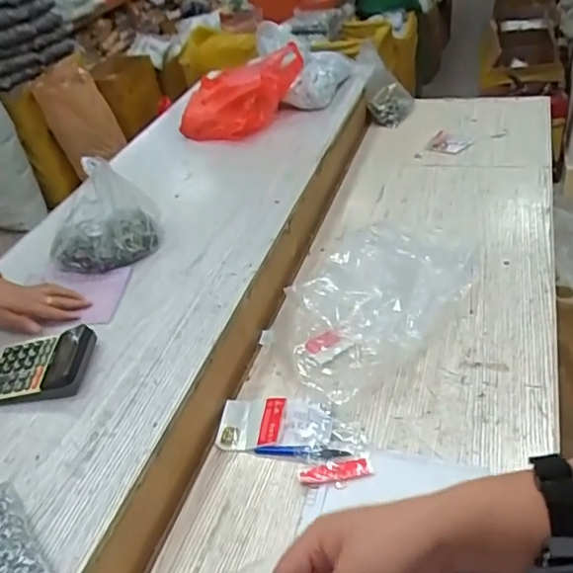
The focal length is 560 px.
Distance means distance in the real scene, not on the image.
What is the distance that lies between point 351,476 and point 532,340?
0.34 meters

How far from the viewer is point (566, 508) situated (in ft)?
1.14

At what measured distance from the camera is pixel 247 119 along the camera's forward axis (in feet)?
4.09

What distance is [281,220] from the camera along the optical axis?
3.341 ft

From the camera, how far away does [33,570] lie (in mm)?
522

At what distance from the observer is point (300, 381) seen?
2.604 feet

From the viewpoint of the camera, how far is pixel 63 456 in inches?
26.42

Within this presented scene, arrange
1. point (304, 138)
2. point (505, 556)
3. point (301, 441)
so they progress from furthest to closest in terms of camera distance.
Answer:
point (304, 138) > point (301, 441) > point (505, 556)

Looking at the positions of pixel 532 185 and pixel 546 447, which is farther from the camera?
pixel 532 185

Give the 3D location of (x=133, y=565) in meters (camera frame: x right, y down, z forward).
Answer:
(-0.166, 0.304, 0.605)

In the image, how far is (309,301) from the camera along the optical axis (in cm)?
81.7

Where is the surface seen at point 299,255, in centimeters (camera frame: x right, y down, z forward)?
(2.5, -5.8, 104.4)

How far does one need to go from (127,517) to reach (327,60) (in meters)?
1.17

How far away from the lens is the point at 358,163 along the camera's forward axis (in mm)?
1204

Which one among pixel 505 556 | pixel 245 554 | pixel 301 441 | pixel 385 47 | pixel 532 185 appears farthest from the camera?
pixel 385 47

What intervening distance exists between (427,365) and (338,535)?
45.4 cm

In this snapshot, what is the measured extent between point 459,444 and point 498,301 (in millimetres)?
260

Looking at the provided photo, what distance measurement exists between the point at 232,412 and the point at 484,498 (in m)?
0.47

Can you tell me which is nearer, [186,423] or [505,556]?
[505,556]

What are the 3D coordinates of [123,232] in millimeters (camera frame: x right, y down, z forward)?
(-277, -92, 947)

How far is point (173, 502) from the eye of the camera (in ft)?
2.17

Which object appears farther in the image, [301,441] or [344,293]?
[344,293]

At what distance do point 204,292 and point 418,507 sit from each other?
55.3 centimetres
